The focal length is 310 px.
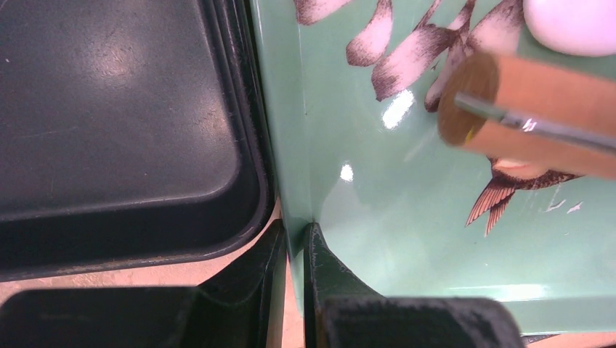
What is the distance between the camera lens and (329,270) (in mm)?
87

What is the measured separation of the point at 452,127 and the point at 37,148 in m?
0.156

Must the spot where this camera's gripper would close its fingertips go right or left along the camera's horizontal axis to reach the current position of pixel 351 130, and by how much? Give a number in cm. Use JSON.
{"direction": "right", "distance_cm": 2.3}

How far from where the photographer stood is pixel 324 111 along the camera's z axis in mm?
117

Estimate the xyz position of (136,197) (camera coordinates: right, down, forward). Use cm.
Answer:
(-7.6, 0.9, 13.4)

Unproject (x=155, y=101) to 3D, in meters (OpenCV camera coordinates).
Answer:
(-0.056, -0.027, 0.110)

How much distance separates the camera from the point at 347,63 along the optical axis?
0.107m

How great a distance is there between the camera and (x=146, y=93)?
0.356ft

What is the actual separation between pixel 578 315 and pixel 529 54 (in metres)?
0.178

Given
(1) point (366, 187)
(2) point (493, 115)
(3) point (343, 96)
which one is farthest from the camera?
(1) point (366, 187)

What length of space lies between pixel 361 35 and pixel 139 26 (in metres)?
0.070

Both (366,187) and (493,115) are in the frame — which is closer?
(493,115)

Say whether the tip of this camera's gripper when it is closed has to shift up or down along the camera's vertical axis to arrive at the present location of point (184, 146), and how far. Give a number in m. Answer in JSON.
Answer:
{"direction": "up", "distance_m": 0.036}

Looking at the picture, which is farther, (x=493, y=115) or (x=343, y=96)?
(x=343, y=96)

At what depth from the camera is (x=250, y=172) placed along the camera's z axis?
126mm

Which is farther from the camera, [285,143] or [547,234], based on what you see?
[547,234]

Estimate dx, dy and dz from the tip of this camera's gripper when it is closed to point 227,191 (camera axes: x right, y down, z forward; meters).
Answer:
(-0.028, -0.018, -0.015)

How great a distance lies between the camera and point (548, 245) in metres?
0.163

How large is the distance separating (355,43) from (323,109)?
26 mm

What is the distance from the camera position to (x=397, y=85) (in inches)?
4.41

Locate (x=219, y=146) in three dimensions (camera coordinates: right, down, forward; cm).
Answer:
(-3.7, -1.2, 12.2)

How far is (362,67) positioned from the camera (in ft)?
0.353

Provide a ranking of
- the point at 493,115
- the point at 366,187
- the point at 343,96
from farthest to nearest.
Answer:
the point at 366,187 → the point at 343,96 → the point at 493,115

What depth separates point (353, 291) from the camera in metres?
0.073

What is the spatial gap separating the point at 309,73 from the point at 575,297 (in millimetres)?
213

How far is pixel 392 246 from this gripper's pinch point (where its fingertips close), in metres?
0.052

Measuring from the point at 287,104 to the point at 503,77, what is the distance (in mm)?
69
